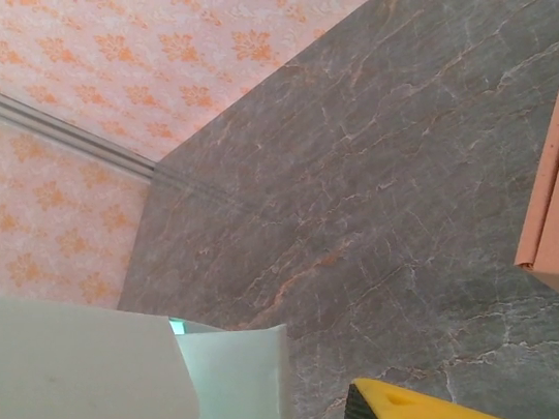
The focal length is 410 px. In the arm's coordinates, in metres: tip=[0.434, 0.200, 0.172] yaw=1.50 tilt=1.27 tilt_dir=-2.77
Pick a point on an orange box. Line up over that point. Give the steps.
Orange box: pixel (545, 253)
Where the gripper would land: (287, 403)
Error right in the image ≈ 0.040 m
Error up in the image ≈ 0.060 m
Image right, in the arm's axes = (cos(yaw), sin(yaw)) = (cos(1.50), sin(1.50)) = (0.071, 0.997)
Image up, in the arm's axes = (-sin(yaw), cos(yaw)) = (-0.997, 0.071)
Move = error right × image right + error up × image up = 0.040 × (0.071, 0.997) + 0.060 × (-0.997, 0.071) = (-0.057, 0.044) m
Goal = tip + move = (0.434, 0.200) + (-0.057, 0.044) = (0.377, 0.244) m
Length of the move = √((-0.057)² + 0.044²) = 0.072 m
Lined up already (within 0.02 m)? 0.072 ≥ 0.02, so no
